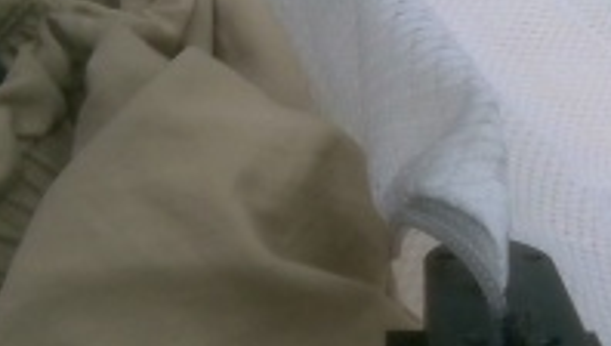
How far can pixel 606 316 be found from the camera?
28.0cm

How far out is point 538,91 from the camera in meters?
0.364

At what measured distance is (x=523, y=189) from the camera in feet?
1.040

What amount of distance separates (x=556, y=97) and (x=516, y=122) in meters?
0.038

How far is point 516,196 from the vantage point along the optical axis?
1.032 ft

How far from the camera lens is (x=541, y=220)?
0.307 meters

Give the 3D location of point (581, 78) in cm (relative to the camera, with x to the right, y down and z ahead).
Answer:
(16.0, -5.5, 37.6)

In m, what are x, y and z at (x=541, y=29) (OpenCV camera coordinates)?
(0.143, -0.087, 0.397)

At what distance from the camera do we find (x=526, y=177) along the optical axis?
0.322 metres

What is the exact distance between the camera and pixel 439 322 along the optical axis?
8.1 centimetres

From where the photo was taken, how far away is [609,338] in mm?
274

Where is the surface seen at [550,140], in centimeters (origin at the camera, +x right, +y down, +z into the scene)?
(13.0, -1.8, 34.2)

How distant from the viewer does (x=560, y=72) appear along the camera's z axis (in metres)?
0.377
